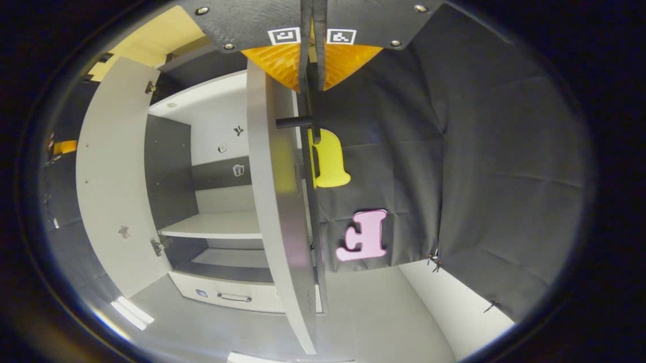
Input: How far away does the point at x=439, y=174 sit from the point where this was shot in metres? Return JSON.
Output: {"answer_m": 0.667}
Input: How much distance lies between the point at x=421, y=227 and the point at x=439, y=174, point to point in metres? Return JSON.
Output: {"answer_m": 0.277}
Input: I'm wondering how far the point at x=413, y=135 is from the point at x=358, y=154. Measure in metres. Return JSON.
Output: {"answer_m": 0.257}
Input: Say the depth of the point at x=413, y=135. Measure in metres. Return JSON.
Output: {"answer_m": 0.665}
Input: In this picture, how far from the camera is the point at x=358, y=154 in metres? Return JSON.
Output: {"answer_m": 0.689}
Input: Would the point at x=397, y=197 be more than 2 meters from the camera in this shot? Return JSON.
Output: {"answer": false}
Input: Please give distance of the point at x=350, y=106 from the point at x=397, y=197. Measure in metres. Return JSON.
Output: {"answer_m": 0.461}
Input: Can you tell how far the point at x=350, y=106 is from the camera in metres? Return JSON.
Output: {"answer_m": 0.670}
